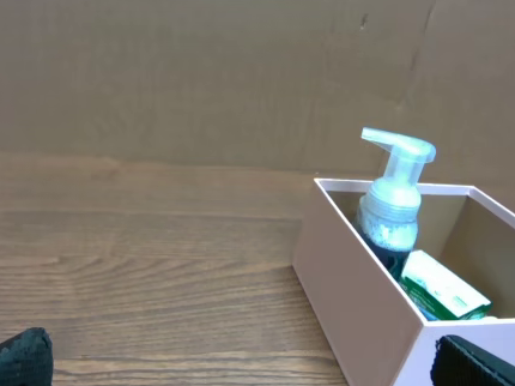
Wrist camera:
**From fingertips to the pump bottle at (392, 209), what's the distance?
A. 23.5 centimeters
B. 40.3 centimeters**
A. 23.5 centimeters

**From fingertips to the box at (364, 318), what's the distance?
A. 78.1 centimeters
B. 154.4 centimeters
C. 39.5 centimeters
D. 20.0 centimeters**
D. 20.0 centimeters

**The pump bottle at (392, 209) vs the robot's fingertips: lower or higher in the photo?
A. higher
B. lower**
A. higher

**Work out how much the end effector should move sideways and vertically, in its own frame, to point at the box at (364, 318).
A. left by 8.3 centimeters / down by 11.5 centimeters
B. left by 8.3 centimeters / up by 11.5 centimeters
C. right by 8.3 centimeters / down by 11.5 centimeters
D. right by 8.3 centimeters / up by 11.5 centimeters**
C. right by 8.3 centimeters / down by 11.5 centimeters

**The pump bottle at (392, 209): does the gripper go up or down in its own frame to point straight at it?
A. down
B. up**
A. down

